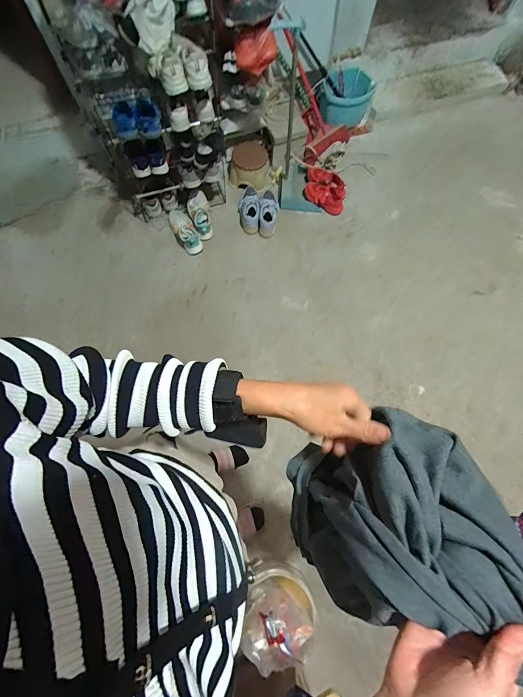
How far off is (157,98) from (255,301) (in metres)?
0.887

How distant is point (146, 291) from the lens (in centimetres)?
160.5

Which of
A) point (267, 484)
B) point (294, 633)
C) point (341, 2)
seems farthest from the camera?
point (341, 2)

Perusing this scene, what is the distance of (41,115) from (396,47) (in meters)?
2.269

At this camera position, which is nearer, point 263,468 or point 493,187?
point 263,468

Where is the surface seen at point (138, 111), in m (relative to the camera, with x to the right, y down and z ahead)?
(-0.495, -0.958, 1.258)

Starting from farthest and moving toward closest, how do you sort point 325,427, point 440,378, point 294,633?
point 440,378, point 294,633, point 325,427

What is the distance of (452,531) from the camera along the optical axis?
0.267 metres

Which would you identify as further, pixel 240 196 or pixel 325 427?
pixel 240 196

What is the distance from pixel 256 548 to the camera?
117.7 cm

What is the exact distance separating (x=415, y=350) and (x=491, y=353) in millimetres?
367

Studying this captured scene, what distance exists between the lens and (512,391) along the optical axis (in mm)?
1440

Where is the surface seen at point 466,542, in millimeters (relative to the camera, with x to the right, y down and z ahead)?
(170, 161, 259)

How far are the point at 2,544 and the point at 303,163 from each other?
198.2cm

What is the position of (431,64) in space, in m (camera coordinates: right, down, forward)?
(1.115, -1.865, 2.047)

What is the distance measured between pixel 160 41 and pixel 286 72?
28.65 inches

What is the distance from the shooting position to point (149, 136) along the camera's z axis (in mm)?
1345

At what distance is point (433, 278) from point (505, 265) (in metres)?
0.426

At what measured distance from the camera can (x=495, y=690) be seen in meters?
0.215

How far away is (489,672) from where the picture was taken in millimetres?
220

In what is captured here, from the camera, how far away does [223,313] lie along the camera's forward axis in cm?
153.6

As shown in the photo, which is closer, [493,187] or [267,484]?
[267,484]

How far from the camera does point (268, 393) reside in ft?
1.055
